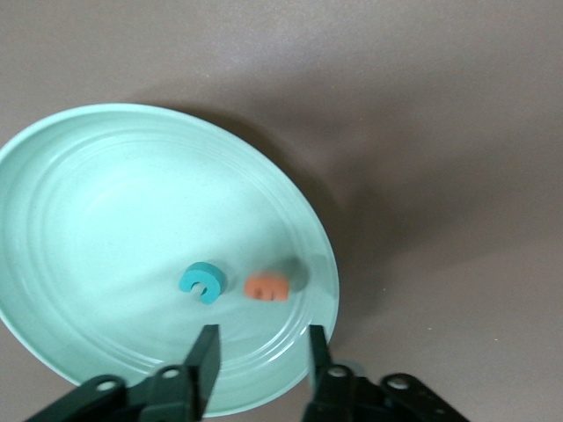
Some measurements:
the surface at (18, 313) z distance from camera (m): 0.200
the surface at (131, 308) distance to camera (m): 0.210
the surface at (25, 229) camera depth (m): 0.187
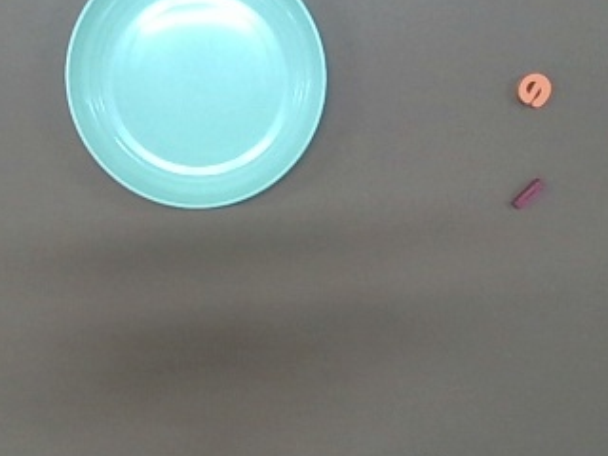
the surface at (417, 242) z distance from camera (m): 0.617
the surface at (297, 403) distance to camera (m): 0.639
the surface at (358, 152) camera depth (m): 0.596
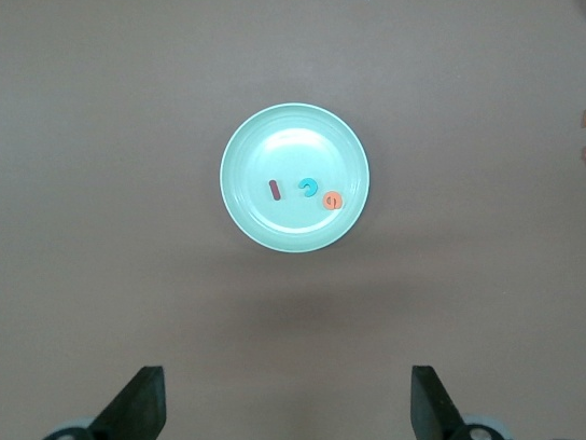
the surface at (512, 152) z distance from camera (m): 0.551
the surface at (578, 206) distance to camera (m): 0.557
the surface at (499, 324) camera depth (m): 0.590
